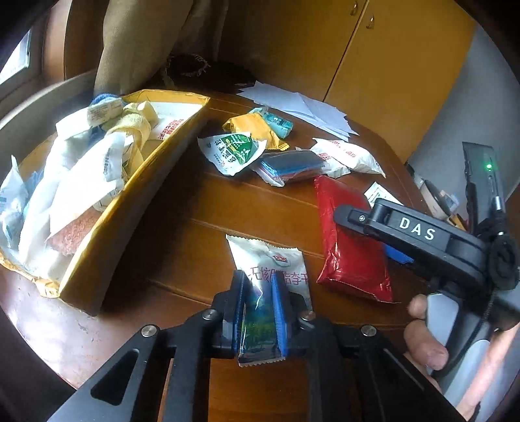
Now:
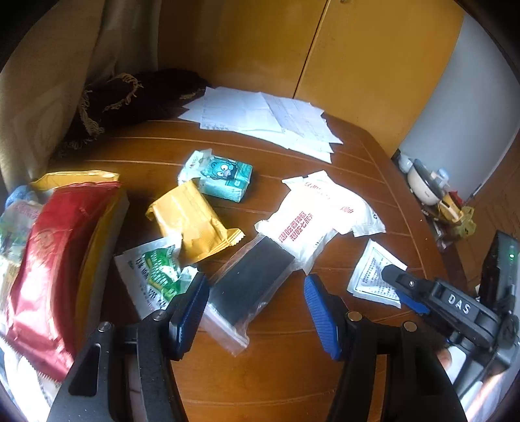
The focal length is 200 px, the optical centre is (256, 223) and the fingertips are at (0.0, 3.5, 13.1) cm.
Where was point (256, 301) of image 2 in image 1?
[294, 170]
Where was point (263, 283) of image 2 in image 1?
[302, 161]
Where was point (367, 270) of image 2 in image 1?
[373, 197]
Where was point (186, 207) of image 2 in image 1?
[254, 122]
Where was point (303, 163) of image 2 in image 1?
[328, 135]
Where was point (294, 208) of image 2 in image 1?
[320, 151]
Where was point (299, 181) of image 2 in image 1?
[324, 140]
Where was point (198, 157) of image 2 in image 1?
[258, 109]
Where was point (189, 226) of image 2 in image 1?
[256, 131]
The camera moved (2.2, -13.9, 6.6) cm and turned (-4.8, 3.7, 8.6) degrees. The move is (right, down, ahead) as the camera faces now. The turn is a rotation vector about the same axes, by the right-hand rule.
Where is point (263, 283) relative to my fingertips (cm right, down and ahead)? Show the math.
Match in image 1: (302, 161)
Lens distortion: small
Corrected for the turn = (302, 161) rotated by (4.8, -3.7, -8.6) degrees = (279, 138)
Disparity in y = 138 - 283 = -145 px
Pixels from centre = 138 - 223 = -85 px
Depth = (focal length · move down - pixels from centre · move ahead) / disparity = (200 · (-13.9) - (-85) · 6.6) / (-145) = (-2780 - (-561)) / (-145) = -2219 / (-145) = 15.3 cm
Right of the camera = (x - centre x) · depth / focal length = (263 - 256) · 15.3 / 200 = 0.5 cm
Down from the camera = (y - centre y) · depth / focal length = (283 - 223) · 15.3 / 200 = 4.6 cm
From the fingertips = (right, down, depth) - fingertips = (0.5, 4.6, 15.3) - (0.0, 3.5, 13.1) = (0.5, 1.1, 2.2) cm
Would the fingertips close on that exact spot? no
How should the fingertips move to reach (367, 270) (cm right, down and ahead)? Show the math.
Match in image 1: (373, 197)
Lens distortion: too large to triangulate
Depth by eye ≈ 20.1 cm
Right of the camera ≈ 12.7 cm
Down from the camera ≈ 5.4 cm
From the fingertips = (right, down, depth) - fingertips = (12.7, 5.4, 20.1) - (0.0, 3.5, 13.1) = (12.7, 1.9, 7.0) cm
Would the fingertips close on that exact spot? no
